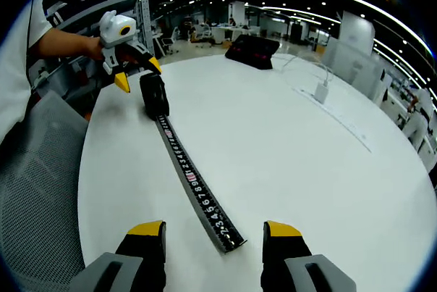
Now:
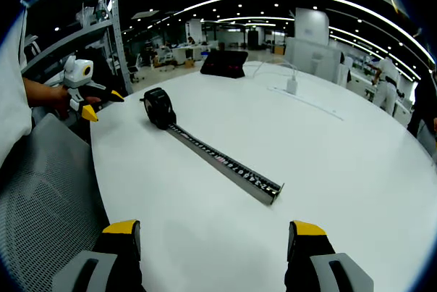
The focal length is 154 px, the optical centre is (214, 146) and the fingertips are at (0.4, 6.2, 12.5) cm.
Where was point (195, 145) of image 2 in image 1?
[173, 149]
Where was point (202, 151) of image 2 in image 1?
[177, 159]
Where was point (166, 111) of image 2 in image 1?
[159, 99]
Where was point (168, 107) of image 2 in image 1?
[160, 95]
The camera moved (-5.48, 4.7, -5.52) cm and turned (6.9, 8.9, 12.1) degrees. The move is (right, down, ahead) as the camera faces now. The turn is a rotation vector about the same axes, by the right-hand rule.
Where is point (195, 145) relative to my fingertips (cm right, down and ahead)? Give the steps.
In image 1: (173, 149)
Lens distortion: small
Corrected for the turn = (173, 149) rotated by (-6.9, -8.9, -12.1) degrees = (149, 180)
Shift in x = 149 − 195 = -46 px
Pixels from centre = 149 − 214 = -65 px
Depth = (focal length × move right − pixels from centre × move ahead) / shift = (154 × (-5.48) − (-65) × (-5.52)) / (-46) = (-843.92 − 358.8) / (-46) = -1202.72 / (-46) = 26.1 cm
Right of the camera = (x − centre x) × depth / focal length = (195 − 214) × 26.1 / 154 = -3.2 cm
Down from the camera = (y − centre y) × depth / focal length = (145 − 146) × 26.1 / 154 = -0.2 cm
Offset = (right, down, depth) − fingertips = (-3.2, -0.2, 26.1) − (0.4, 6.2, 12.5) = (-3.6, -6.4, 13.6) cm
Between the fingers? no
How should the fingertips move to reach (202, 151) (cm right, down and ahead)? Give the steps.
In image 1: (177, 159)
Lens distortion: small
Corrected for the turn = (177, 159) rotated by (-6.9, -8.9, -12.1) degrees = (155, 190)
Shift in x = 155 − 202 = -47 px
Pixels from centre = 155 − 214 = -59 px
Depth = (focal length × move right − pixels from centre × move ahead) / shift = (154 × (-5.48) − (-59) × (-5.52)) / (-47) = (-843.92 − 325.68) / (-47) = -1169.6 / (-47) = 24.9 cm
Right of the camera = (x − centre x) × depth / focal length = (202 − 214) × 24.9 / 154 = -1.9 cm
Down from the camera = (y − centre y) × depth / focal length = (151 − 146) × 24.9 / 154 = 0.8 cm
Offset = (right, down, depth) − fingertips = (-1.9, 0.8, 24.9) − (0.4, 6.2, 12.5) = (-2.3, -5.4, 12.4) cm
Between the fingers? no
